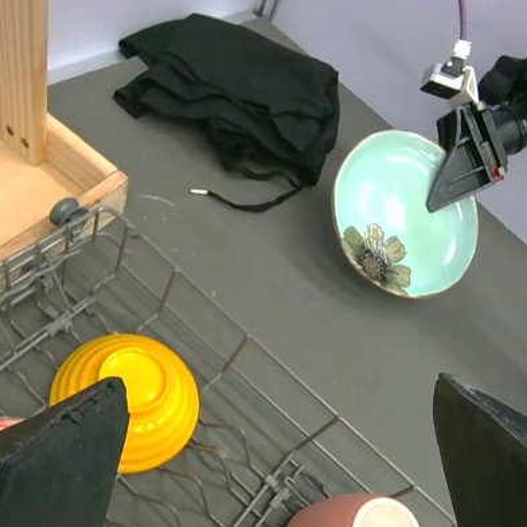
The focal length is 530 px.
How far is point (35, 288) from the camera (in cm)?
46.8
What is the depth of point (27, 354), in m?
0.456
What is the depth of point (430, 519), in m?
0.519
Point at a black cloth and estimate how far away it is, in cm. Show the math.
Position in the image: (262, 98)
Edges: (140, 74), (325, 155)
Span in the image = sqrt((325 - 140)**2 + (155 - 74)**2) = 202 px
Physical span ~ 25.0 cm
Distance from the camera = focal length * physical span / span in the image = 530 * 25.0 / 202 = 65.6 cm
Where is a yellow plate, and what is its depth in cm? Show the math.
Position in the image: (155, 374)
Edges: (80, 345), (182, 447)
Span in the image = sqrt((182 - 80)**2 + (447 - 345)**2) = 144 px
Physical span ~ 12.3 cm
Distance from the camera = focal length * physical span / span in the image = 530 * 12.3 / 144 = 45.3 cm
